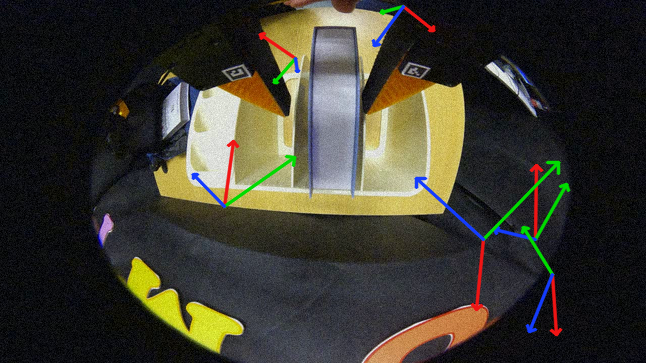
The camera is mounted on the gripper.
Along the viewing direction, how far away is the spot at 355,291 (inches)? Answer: Approx. 7.8 inches
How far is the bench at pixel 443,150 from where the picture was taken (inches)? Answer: Approx. 12.4 inches
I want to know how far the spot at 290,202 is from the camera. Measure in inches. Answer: Approx. 16.4 inches
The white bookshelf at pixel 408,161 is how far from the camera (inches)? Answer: Approx. 8.4 inches
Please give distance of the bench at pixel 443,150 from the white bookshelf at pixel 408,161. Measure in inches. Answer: Approx. 8.3 inches
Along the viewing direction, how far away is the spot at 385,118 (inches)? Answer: Approx. 11.7 inches
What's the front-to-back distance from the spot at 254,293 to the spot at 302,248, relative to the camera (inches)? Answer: Approx. 4.7 inches
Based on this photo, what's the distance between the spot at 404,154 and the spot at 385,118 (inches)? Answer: Approx. 4.8 inches
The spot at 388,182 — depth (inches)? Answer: Approx. 8.5 inches
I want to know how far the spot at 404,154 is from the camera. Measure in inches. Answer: Approx. 9.0 inches
